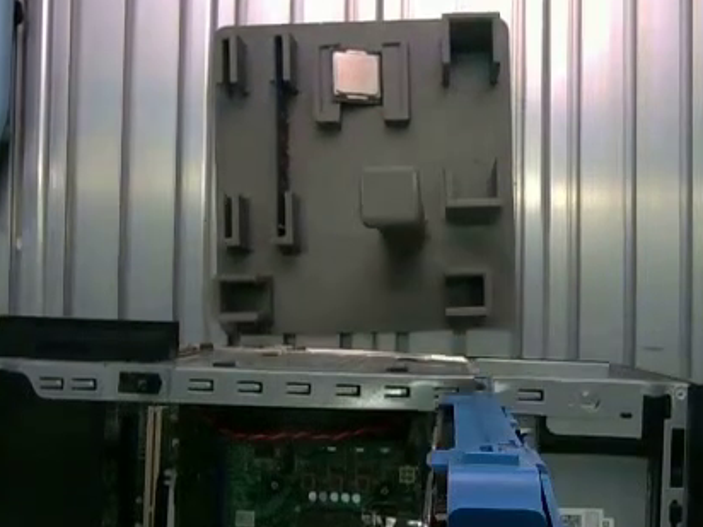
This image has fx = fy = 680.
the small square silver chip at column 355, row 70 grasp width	1.2 in
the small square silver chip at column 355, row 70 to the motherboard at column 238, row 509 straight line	12.2 in
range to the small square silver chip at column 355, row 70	18.3 in
